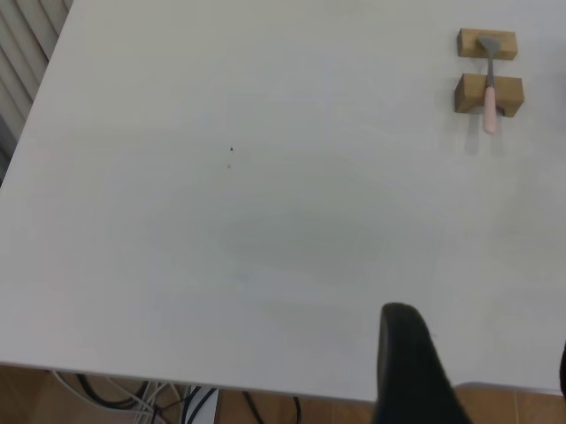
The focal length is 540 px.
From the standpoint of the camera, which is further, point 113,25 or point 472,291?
point 113,25

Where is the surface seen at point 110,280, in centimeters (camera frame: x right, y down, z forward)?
(-16.6, 5.8, 50.5)

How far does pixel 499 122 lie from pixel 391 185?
14.2cm

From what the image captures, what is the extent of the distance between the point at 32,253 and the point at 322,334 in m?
0.28

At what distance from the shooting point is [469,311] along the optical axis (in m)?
0.49

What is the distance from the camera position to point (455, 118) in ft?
1.92

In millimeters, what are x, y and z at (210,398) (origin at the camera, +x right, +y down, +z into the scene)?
(-195, 447, 1348)

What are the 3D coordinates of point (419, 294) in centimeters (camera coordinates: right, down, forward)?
(12.0, 7.0, 49.9)

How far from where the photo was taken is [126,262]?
1.681 feet

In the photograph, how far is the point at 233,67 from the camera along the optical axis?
2.016 feet

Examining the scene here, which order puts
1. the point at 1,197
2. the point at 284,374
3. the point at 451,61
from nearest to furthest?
the point at 284,374
the point at 1,197
the point at 451,61

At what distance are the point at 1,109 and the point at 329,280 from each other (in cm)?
53.7

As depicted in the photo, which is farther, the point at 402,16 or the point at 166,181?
the point at 402,16

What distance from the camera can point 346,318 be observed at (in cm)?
49.0

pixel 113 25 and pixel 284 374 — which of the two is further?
pixel 113 25

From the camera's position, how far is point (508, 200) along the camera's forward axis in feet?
1.78

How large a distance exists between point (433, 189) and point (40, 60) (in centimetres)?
59.5

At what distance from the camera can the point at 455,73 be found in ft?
2.00

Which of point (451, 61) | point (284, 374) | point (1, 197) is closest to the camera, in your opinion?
point (284, 374)

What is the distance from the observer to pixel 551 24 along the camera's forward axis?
0.64 metres

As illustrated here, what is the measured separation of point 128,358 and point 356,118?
0.33 metres

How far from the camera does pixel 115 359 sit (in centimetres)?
47.3

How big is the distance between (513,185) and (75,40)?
50.9 cm
